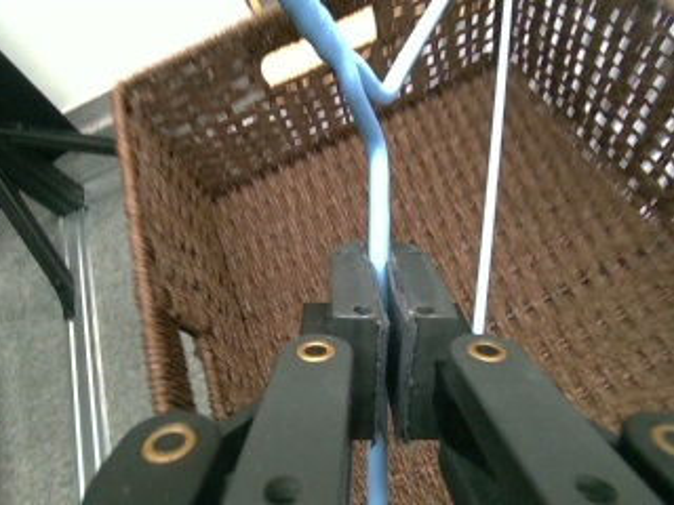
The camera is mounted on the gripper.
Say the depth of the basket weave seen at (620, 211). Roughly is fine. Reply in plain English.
The distance from the camera to the basket weave seen at (620, 211) comes out to 28 centimetres.
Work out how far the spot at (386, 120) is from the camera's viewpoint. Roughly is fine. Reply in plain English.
The spot at (386, 120) appears at a camera distance of 36 centimetres.
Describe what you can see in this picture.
A dark two-fingered gripper holds a light blue, rod-like object over a brown woven basket with grey flooring visible to the left.
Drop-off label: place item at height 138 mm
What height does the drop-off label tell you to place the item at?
The label gives a height of 138 mm.
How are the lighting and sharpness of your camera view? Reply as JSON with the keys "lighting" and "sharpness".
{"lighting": "adequate, with a bright area at the top left", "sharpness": "slightly soft"}
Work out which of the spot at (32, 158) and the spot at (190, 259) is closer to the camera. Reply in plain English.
Between the spot at (32, 158) and the spot at (190, 259), the lens is nearest to the spot at (190, 259).
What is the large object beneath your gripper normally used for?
Storing or carrying things
